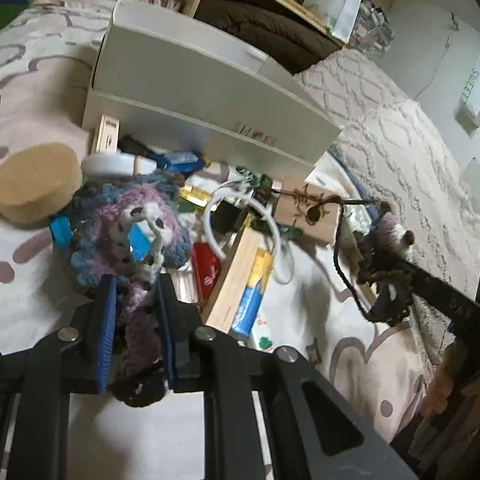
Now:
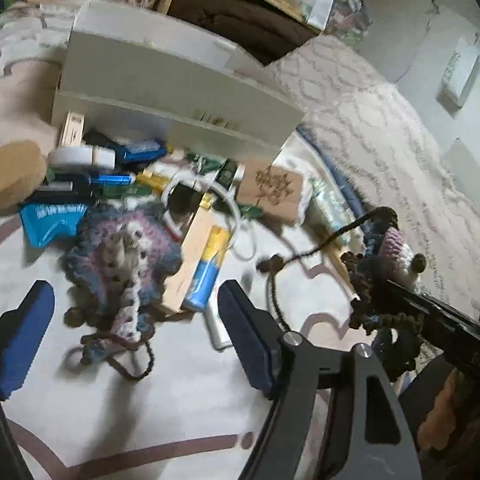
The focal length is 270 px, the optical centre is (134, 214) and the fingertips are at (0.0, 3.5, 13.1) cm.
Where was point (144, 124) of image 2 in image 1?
[181, 133]
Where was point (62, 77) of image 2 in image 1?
[95, 75]
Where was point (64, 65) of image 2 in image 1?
[98, 63]
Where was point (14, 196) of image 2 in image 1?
[46, 207]
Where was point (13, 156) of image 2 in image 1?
[45, 160]
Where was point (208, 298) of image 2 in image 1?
[252, 326]
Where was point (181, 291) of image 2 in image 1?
[228, 317]
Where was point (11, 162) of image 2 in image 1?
[43, 168]
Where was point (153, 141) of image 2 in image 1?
[190, 152]
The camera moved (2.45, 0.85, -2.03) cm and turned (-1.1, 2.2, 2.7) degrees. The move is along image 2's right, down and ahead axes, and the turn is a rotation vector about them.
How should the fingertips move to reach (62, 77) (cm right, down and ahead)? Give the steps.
Same point in image 1: (95, 75)
Lens distortion: too large to triangulate
Estimated depth ~ 23.7 cm
Right of the camera ~ -7.2 cm
Down from the camera ~ -13.6 cm
Offset = (right, down, depth) - fingertips = (-7.2, -13.6, 23.7) - (0.0, 3.5, 13.1) = (-7.2, -17.1, 10.6) cm
Would closing now pinch that exact spot? no
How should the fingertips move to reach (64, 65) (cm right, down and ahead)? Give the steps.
Same point in image 1: (98, 63)
Lens distortion: too large to triangulate
Estimated depth ~ 22.7 cm
Right of the camera ~ -6.7 cm
Down from the camera ~ -14.4 cm
Offset = (right, down, depth) - fingertips = (-6.7, -14.4, 22.7) - (0.0, 3.5, 13.1) = (-6.7, -17.9, 9.6) cm
Would closing now pinch that exact spot? no
